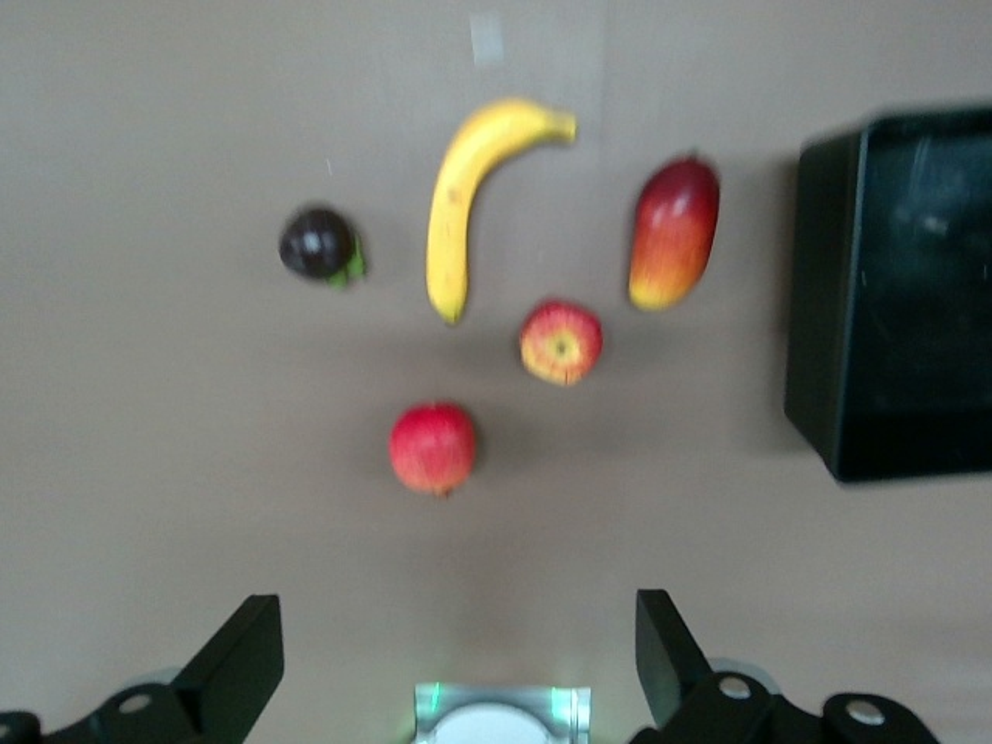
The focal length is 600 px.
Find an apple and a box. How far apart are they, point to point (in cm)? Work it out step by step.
Apple: at (558, 340), depth ≈ 47.7 cm
Box: at (898, 295), depth ≈ 50.2 cm
Gap across the image ≈ 29.2 cm
Depth gap = 50.2 - 47.7 = 2.5 cm
Straight-line distance = sqrt(gap across the image^2 + depth gap^2) = sqrt(29.2^2 + 2.5^2) = 29.3 cm
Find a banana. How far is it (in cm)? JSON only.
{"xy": [461, 194], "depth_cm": 47.1}
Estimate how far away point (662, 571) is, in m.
0.60
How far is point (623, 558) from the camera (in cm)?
60.3
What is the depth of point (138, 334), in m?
0.55
